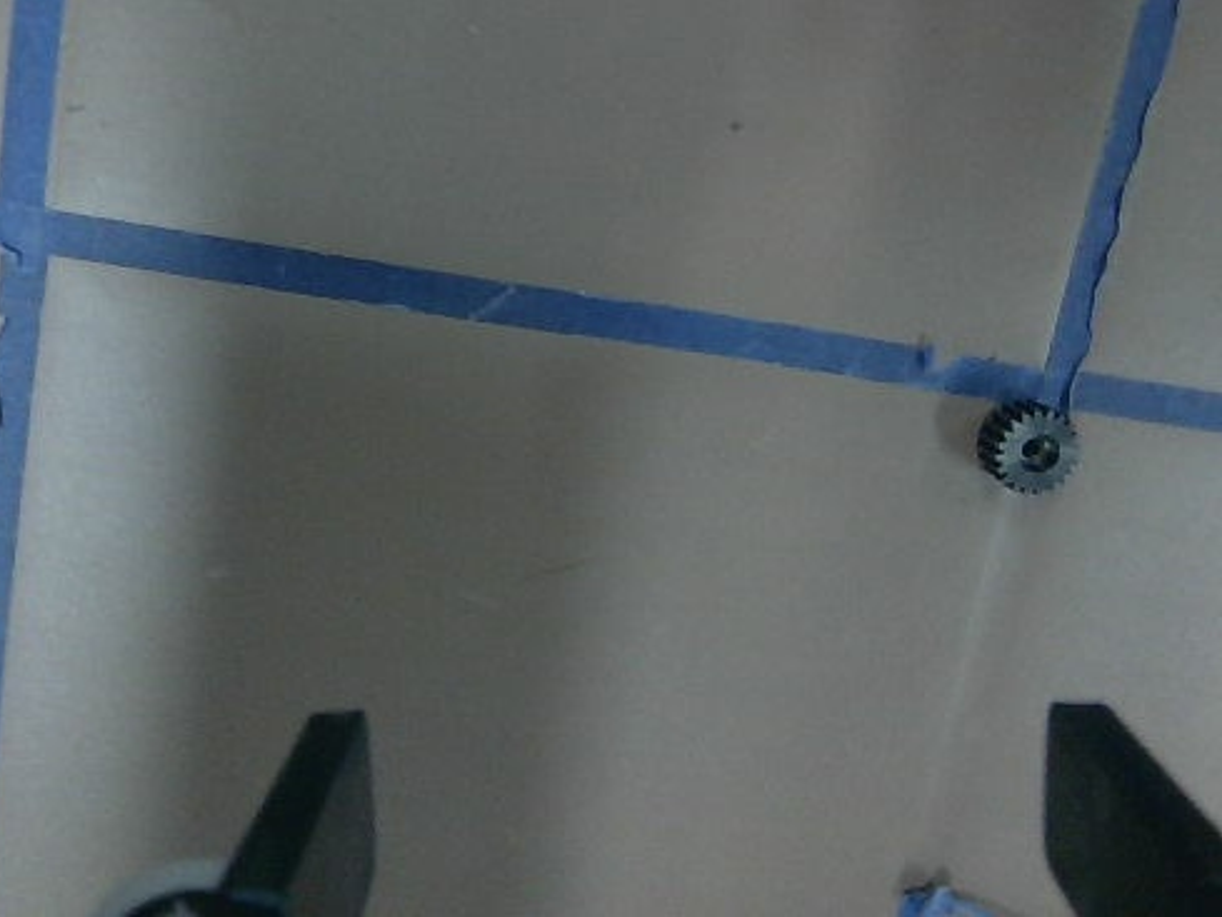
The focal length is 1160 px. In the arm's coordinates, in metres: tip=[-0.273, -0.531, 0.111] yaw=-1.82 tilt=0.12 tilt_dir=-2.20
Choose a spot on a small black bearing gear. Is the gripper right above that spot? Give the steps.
Small black bearing gear: at (1023, 441)
Spot straight below the gripper: (611, 484)
Offset right in the image ≈ 0.099 m
Offset up in the image ≈ 0.009 m
Image right, in the arm's axes = (cos(yaw), sin(yaw)) = (cos(-1.82), sin(-1.82)) = (-0.247, -0.969)
Image up, in the arm's axes = (-sin(yaw), cos(yaw)) = (0.969, -0.247)
Move = offset right · image right + offset up · image up = 0.099 · (-0.247, -0.969) + 0.009 · (0.969, -0.247) = (-0.016, -0.098) m
Goal = tip + move = (-0.273, -0.531) + (-0.016, -0.098) = (-0.289, -0.629) m
Length of the move = √((-0.016)² + (-0.098)²) = 0.099 m
Lined up (within 0.02 m)? 0.099 ≥ 0.02, so no
